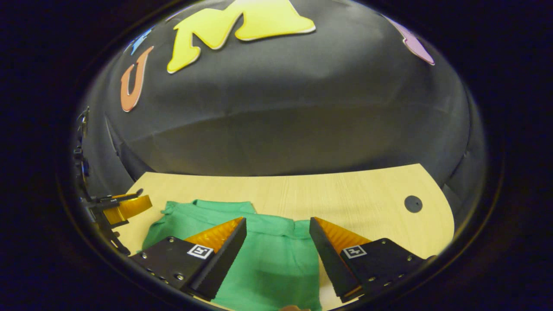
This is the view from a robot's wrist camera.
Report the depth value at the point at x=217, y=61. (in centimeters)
about 19.1 cm

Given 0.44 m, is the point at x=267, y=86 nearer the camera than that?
yes

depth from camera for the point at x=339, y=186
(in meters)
about 0.277 m

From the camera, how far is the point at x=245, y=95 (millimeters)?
about 233 mm

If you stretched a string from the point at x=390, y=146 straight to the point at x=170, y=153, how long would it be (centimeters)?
about 64.1 cm

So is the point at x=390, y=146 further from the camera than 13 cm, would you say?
yes

